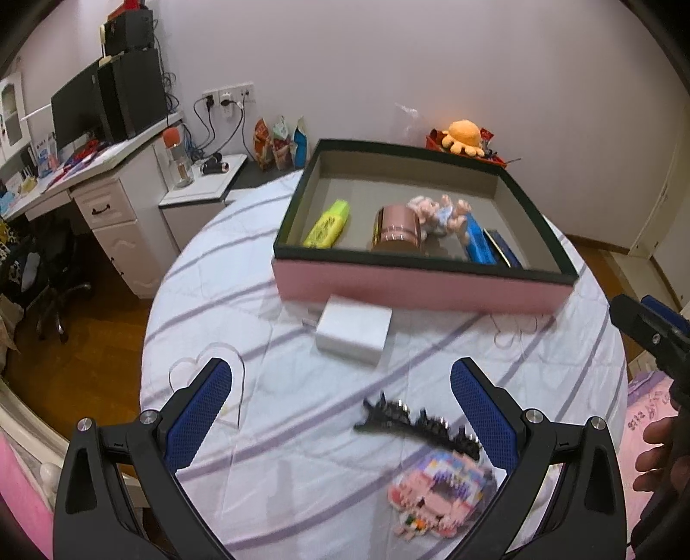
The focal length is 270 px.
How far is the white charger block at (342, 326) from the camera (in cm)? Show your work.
Physical size: about 5.0 cm
Endpoints: (319, 320), (386, 337)
Size in the image = sqrt((386 - 319)^2 + (337 - 320)^2) = 69 px
Distance from the camera = focal length * physical size / size in the image = 270 * 5.0 / 69 = 19.6 cm
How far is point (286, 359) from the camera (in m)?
0.190
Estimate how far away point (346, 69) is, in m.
0.825
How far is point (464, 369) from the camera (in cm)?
9.5
